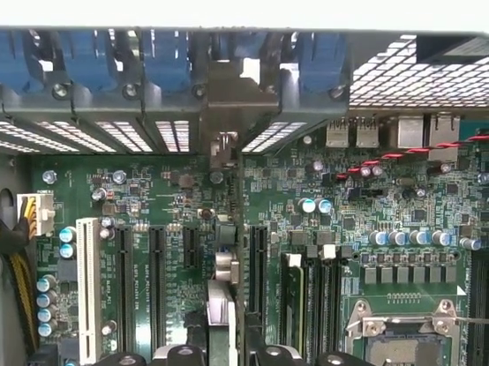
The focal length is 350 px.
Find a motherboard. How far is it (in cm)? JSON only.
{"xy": [349, 249], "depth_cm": 19.9}
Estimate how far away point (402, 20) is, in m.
0.063
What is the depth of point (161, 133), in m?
0.140
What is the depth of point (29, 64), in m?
0.089
